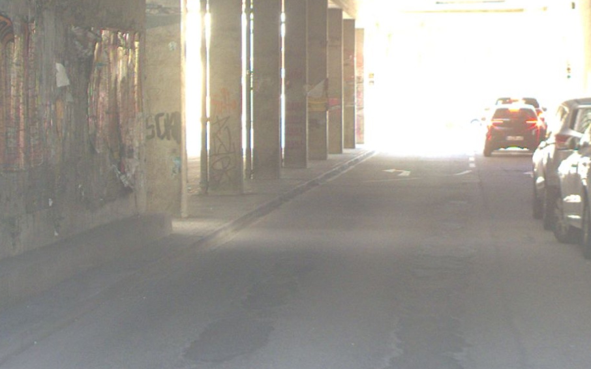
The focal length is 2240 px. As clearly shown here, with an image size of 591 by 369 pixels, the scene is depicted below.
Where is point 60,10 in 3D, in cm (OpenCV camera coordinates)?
(-190, -141, 1816)

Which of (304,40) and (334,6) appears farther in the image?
(334,6)

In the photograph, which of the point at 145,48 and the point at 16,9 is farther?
the point at 145,48

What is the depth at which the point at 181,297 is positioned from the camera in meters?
17.9

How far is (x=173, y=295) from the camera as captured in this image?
60.2 ft

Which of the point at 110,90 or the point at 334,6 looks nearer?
the point at 110,90

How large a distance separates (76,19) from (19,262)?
309cm

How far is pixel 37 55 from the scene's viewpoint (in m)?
17.3

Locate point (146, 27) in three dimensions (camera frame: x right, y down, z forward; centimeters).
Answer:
(-154, -162, 2312)

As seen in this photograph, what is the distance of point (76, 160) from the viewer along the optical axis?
18.9 meters

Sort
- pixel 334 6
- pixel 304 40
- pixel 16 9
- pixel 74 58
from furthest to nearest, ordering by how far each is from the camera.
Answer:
pixel 334 6
pixel 304 40
pixel 74 58
pixel 16 9

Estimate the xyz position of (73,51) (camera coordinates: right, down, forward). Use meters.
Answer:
(-1.87, -1.12, 18.84)

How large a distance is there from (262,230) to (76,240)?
838 cm

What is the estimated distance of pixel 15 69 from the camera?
1649 centimetres

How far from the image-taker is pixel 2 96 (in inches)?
627

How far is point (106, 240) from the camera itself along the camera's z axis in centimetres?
1927

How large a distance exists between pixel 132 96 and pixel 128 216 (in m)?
1.20

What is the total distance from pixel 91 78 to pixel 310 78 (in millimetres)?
29384

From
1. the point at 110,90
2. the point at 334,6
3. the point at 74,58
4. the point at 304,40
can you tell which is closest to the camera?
the point at 74,58

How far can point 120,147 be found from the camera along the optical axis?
21.3 m

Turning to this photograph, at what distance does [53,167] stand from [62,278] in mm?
1244

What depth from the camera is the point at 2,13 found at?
52.2ft

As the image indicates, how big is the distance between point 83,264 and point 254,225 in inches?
382
